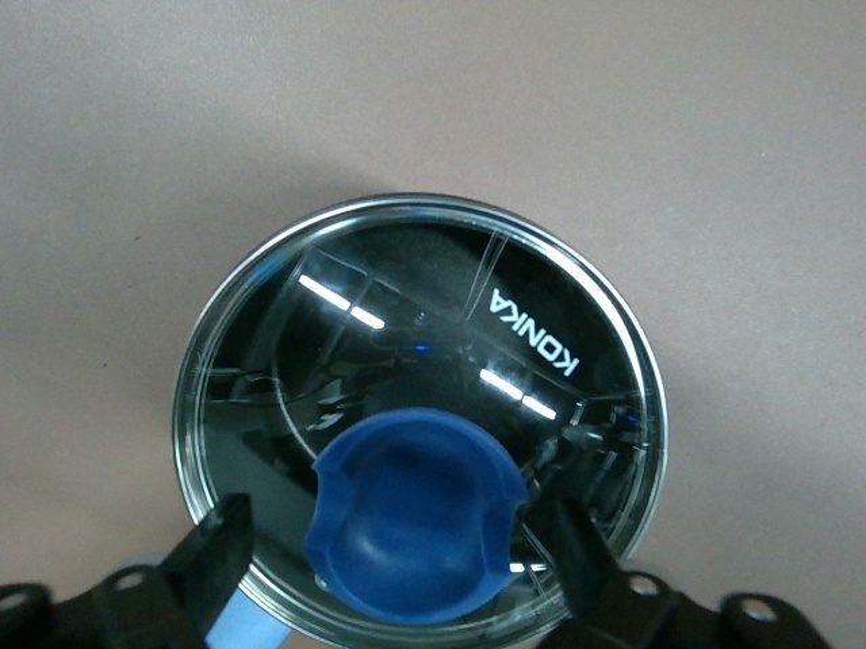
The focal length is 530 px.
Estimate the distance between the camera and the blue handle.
0.203 meters
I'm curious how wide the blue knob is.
0.057 meters
